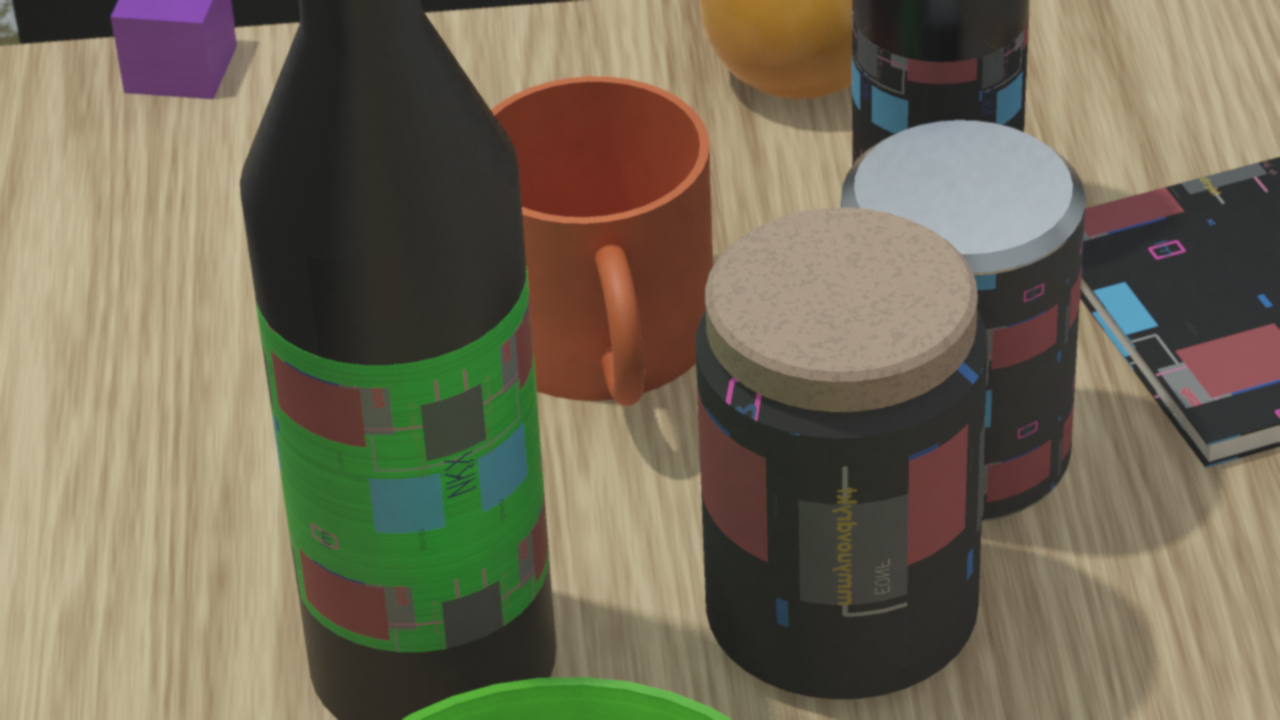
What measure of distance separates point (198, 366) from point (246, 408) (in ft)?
0.09

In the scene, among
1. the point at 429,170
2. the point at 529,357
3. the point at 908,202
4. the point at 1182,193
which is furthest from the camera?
the point at 1182,193

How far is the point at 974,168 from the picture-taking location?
105.6 centimetres

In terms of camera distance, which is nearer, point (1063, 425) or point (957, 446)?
point (957, 446)

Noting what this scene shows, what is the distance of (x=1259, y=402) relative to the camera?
1118mm

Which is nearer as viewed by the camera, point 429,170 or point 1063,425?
point 429,170

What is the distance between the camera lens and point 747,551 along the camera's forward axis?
1008 millimetres

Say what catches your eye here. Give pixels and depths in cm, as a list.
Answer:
- cube [173, 46]: 127.2 cm

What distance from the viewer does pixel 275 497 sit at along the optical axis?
44.03 inches

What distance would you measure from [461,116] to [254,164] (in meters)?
0.06

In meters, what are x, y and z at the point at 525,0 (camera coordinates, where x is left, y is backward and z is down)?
(0.056, -1.686, -0.175)

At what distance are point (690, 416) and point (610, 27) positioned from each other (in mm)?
225

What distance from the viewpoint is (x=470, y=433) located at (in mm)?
960

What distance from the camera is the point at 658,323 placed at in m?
1.13

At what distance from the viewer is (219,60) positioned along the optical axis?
1288mm

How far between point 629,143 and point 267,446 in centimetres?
16.0

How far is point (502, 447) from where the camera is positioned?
97.3cm

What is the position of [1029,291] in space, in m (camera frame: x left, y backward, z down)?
(-0.116, -1.034, -0.020)
